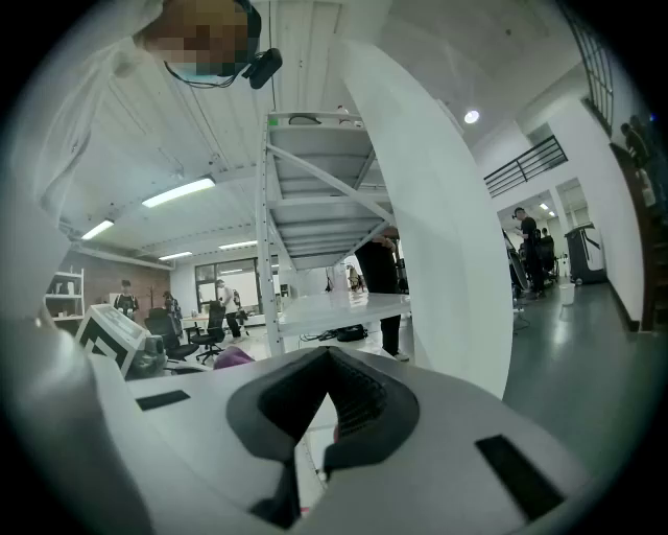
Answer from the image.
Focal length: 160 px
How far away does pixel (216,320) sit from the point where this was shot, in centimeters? 261.0
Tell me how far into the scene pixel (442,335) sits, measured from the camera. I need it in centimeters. 33.7
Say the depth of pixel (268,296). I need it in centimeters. 40.3
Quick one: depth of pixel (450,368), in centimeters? 30.1
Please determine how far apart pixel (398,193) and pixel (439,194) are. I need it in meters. 0.163
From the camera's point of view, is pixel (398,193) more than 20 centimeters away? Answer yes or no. yes
